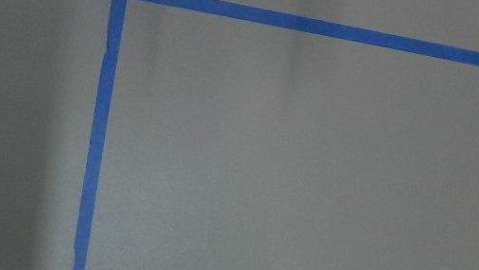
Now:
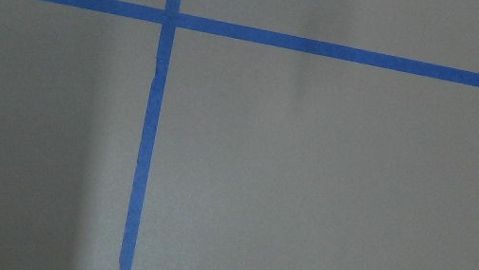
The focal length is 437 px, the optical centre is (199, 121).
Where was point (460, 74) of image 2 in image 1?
[427, 46]
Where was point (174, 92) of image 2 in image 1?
[127, 68]
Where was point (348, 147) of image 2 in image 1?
[311, 123]
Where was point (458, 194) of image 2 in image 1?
[425, 170]
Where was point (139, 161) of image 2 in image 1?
[92, 142]
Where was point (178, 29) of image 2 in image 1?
[129, 0]
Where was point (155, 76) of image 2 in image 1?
[106, 51]
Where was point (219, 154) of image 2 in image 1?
[177, 133]
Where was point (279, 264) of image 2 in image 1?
[241, 246]
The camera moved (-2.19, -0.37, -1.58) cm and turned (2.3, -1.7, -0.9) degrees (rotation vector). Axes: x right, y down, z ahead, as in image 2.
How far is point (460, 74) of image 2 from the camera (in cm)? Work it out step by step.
Match in image 1: (427, 46)
Lens distortion: small
Corrected for the turn = (427, 46) rotated by (-2.3, 1.7, 0.9) degrees = (443, 67)
Disparity in x = 443 - 460 = -17 px
Pixels from centre = 443 - 199 = 244 px
Depth = (focal length * move right - pixels from centre * move ahead) / disparity = (437 * (-2.19) - 244 * (-1.58)) / (-17) = (-957.03 - (-385.52)) / (-17) = -571.51 / (-17) = 33.6 cm
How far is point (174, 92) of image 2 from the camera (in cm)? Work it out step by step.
Match in image 1: (127, 68)
Lens distortion: small
Corrected for the turn = (127, 68) rotated by (-2.3, 1.7, 0.9) degrees = (141, 85)
Disparity in x = 141 - 174 = -33 px
Pixels from centre = 141 - 199 = -58 px
Depth = (focal length * move right - pixels from centre * move ahead) / disparity = (437 * (-2.19) - (-58) * (-1.58)) / (-33) = (-957.03 - 91.64) / (-33) = -1048.67 / (-33) = 31.8 cm
